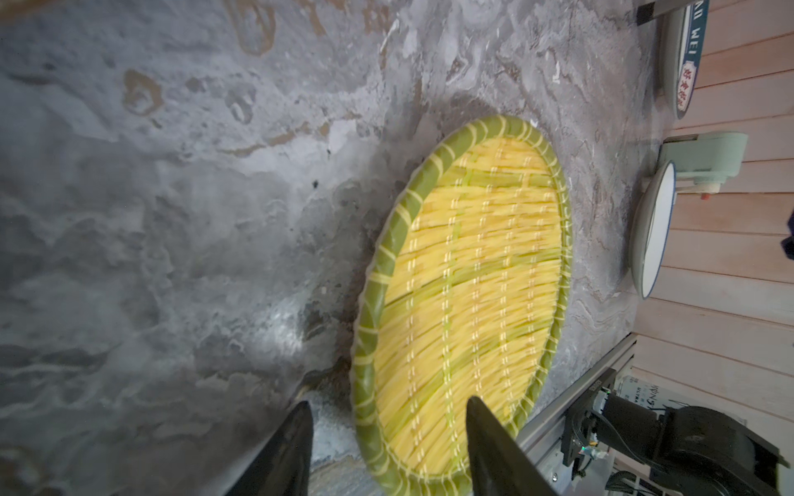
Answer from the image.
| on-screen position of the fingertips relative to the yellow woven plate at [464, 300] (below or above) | below |
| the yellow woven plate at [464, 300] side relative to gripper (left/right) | right |
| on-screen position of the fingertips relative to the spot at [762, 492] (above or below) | above |
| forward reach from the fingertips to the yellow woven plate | 5.9 cm |
